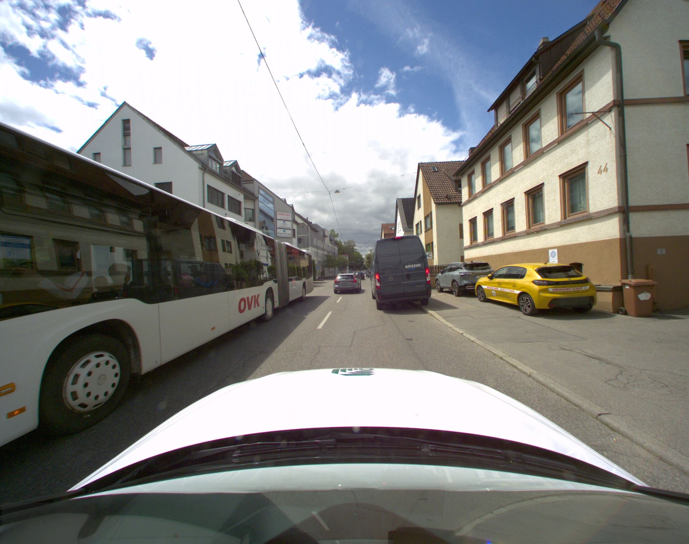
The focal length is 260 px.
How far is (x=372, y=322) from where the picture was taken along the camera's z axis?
7.58 m

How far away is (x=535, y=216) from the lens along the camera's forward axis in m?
10.7

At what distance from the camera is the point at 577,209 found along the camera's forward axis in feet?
28.6

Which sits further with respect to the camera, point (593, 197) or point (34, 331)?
point (593, 197)

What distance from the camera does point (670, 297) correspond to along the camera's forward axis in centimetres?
694

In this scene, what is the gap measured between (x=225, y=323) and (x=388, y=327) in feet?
13.1

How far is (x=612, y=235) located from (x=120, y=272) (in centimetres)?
1095

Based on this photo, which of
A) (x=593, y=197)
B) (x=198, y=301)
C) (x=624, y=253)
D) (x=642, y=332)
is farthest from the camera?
(x=593, y=197)

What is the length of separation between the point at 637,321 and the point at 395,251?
20.9 feet

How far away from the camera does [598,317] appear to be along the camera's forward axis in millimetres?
6507

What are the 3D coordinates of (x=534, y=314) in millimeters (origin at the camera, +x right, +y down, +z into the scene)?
(5264, 1221, 7305)

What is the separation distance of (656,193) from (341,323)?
30.5 ft

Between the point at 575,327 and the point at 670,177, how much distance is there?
17.5 feet

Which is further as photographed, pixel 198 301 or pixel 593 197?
pixel 593 197

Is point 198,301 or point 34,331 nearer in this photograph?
point 34,331

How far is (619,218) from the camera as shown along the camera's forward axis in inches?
278

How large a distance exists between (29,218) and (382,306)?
29.9 feet

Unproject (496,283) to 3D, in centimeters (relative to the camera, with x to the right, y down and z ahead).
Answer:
(505, 43, 884)

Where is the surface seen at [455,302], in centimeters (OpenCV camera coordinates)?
(417, 123, 1015)

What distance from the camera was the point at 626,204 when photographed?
6.92m

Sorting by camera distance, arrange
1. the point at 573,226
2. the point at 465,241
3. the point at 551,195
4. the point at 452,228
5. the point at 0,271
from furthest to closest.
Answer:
the point at 452,228 → the point at 465,241 → the point at 551,195 → the point at 573,226 → the point at 0,271

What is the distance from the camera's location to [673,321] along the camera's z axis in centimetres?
580

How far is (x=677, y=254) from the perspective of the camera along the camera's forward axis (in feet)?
22.7
